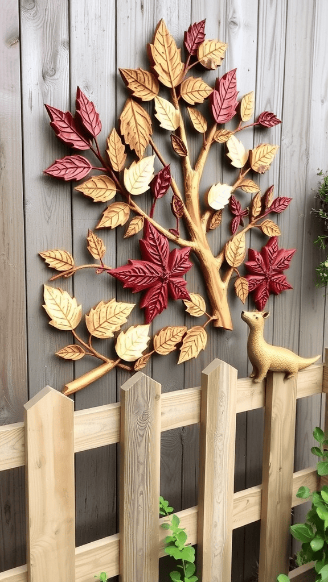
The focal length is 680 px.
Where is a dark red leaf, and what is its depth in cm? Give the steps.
Position in the image: (225, 98)
Edge pixels: (220, 123), (229, 71)
Size in pixels = √((229 − 220)² + (123 − 71)²) = 53 px
True size ≈ 13.8 cm
Depth = focal length × true size ÷ size in pixels = 680 × 13.8 ÷ 53 = 177.1 cm
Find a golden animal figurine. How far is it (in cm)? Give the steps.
Position in the image: (270, 352)
Edge pixels: (241, 311), (293, 376)
Size in pixels = √((293 − 241)² + (376 − 311)²) = 83 px
True size ≈ 21.2 cm
Depth = focal length × true size ÷ size in pixels = 680 × 21.2 ÷ 83 = 173.7 cm
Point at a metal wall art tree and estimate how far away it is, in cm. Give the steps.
Position in the image: (183, 207)
Edge pixels: (142, 366), (195, 23)
Size in pixels = √((195 − 142)² + (366 − 23)²) = 347 px
True size ≈ 88.3 cm
Depth = focal length × true size ÷ size in pixels = 680 × 88.3 ÷ 347 = 173.0 cm
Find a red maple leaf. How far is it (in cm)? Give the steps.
Position in the image: (156, 273)
Edge pixels: (151, 320), (158, 231)
Size in pixels = √((158 − 151)² + (320 − 231)²) = 89 px
True size ≈ 22.8 cm
Depth = focal length × true size ÷ size in pixels = 680 × 22.8 ÷ 89 = 174.2 cm
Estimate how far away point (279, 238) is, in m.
1.983
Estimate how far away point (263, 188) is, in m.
1.923
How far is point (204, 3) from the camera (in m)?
1.748
